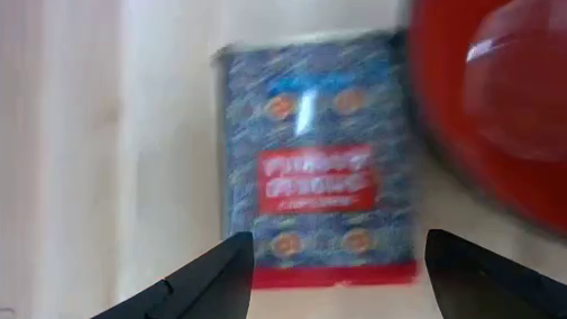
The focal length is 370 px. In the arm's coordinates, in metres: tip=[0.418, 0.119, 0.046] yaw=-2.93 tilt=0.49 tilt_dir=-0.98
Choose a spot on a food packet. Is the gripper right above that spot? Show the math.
Food packet: at (316, 157)
Going straight down, the gripper lands at: (350, 250)
Offset right in the picture ≈ -0.011 m
Offset up in the picture ≈ 0.030 m
Picture right, in the arm's axes = (cos(yaw), sin(yaw)) = (cos(-2.93), sin(-2.93)) = (-0.978, -0.210)
Picture up, in the arm's axes = (-sin(yaw), cos(yaw)) = (0.210, -0.978)
Move = offset right * picture right + offset up * picture up = -0.011 * (-0.978, -0.210) + 0.030 * (0.210, -0.978) = (0.017, -0.027) m
Goal = tip + move = (0.418, 0.119) + (0.017, -0.027) = (0.435, 0.092) m
Distance to move = sqrt(0.017^2 + (-0.027)^2) = 0.032 m
Lined up (within 0.02 m)? 0.032 >= 0.02, so no
